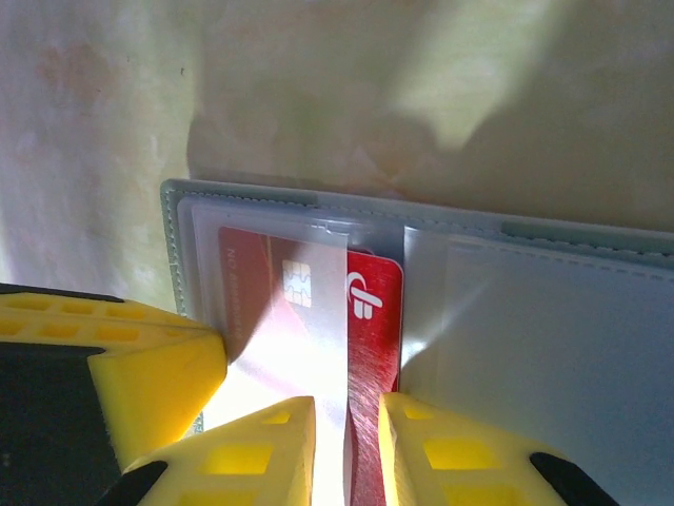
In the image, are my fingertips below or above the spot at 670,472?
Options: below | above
above
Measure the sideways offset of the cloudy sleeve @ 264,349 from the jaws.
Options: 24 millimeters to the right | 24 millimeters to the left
24 millimeters to the left
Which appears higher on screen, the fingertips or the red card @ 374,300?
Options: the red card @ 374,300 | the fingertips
the red card @ 374,300
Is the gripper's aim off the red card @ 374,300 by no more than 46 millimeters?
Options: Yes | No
Yes
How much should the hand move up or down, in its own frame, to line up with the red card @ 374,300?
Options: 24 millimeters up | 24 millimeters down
24 millimeters up
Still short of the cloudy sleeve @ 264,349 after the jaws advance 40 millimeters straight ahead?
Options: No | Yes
No
